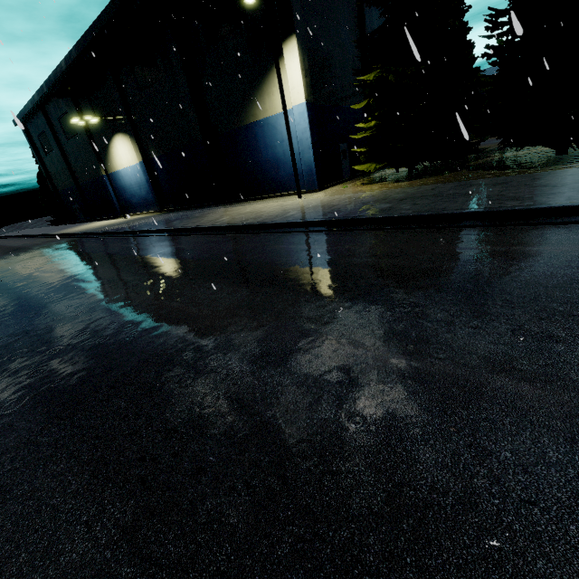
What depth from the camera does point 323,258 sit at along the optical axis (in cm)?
685

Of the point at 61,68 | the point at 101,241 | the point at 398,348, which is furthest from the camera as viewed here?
the point at 61,68

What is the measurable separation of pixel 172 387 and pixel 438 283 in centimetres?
413

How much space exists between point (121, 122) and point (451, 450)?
37747 millimetres

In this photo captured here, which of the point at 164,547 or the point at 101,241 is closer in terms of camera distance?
the point at 164,547

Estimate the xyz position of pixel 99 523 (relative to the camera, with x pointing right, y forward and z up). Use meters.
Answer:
(-1.42, 2.18, -1.76)

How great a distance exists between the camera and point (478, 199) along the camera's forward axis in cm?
807

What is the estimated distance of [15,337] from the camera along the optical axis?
19.6 feet

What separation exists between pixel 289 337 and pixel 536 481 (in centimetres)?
272

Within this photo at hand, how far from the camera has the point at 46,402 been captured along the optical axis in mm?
3721

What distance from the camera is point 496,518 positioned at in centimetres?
174

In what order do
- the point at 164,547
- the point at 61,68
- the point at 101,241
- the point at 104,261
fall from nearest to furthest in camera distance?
the point at 164,547 → the point at 104,261 → the point at 101,241 → the point at 61,68

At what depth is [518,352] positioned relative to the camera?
293 centimetres

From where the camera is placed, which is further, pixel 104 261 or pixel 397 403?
pixel 104 261

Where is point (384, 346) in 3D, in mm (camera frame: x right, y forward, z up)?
(1132, 3434, -671)

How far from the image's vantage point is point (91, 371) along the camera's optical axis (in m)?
4.20

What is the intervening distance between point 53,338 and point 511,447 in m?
7.05

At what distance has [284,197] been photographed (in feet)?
67.5

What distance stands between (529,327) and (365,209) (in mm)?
7358

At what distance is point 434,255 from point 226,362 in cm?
444

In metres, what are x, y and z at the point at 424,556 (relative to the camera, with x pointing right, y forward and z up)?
(0.77, 1.65, -1.52)

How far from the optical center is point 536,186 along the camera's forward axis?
26.6 ft

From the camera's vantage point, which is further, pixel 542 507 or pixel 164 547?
pixel 164 547
